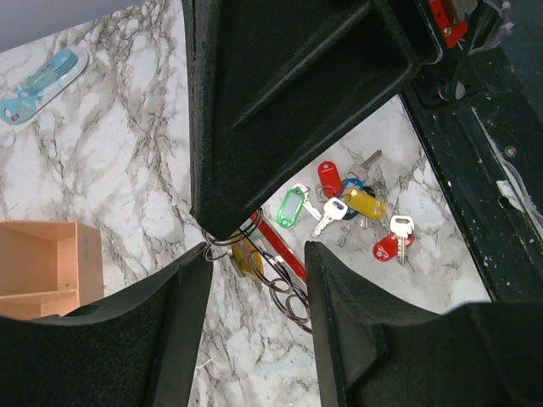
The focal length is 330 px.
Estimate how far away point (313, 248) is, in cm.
13.5
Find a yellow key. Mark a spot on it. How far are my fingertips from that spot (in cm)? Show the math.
Where the fingertips would meet: at (258, 249), depth ≈ 14.9 cm
Yellow key: at (365, 203), depth ≈ 36.8 cm
Forward = object depth - fingertip depth = 36.8 - 14.9 = 21.9 cm
Right of the fingertips ≈ 10.7 cm
Down from the fingertips ≈ -2.3 cm
Total distance = sqrt(forward^2 + right^2 + down^2) = sqrt(21.9^2 + 10.7^2 + (-2.3)^2) = 24.5 cm
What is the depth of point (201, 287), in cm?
12.4
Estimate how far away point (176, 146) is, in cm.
44.8
